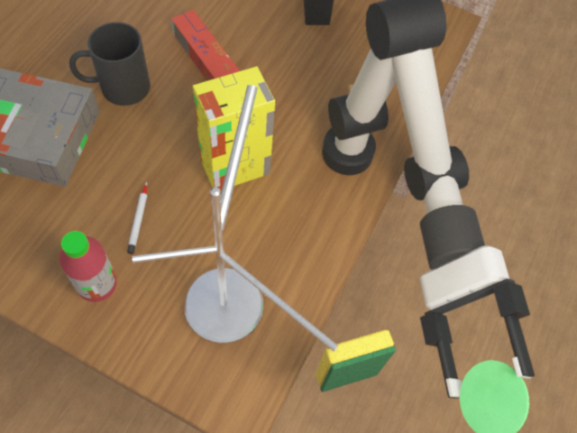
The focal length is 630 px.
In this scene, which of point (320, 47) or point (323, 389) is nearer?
point (323, 389)

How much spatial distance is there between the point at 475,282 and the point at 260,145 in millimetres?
344

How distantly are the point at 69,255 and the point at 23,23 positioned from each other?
1.758ft

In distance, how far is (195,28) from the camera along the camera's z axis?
3.460ft

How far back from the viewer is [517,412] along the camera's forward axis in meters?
0.708

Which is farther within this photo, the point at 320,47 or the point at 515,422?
the point at 320,47

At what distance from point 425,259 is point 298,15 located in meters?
0.839

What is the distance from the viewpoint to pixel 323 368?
0.694m

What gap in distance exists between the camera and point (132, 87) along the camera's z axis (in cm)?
98.7

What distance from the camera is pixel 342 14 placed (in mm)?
1140

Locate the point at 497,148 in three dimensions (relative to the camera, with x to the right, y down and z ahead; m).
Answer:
(0.625, -0.204, 1.915)

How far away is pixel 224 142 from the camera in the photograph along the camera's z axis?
851 millimetres

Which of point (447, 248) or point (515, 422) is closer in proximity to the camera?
point (515, 422)

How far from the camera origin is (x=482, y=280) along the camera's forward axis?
76.2 cm

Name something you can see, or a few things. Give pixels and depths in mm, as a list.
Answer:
- pen [137, 221]: 913 mm
- mug [116, 75]: 953 mm
- box [223, 122]: 810 mm
- sponge [354, 360]: 652 mm

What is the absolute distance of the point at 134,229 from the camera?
35.70 inches

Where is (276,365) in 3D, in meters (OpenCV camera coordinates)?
(-0.016, 0.197, 0.840)

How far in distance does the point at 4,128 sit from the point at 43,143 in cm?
6.6
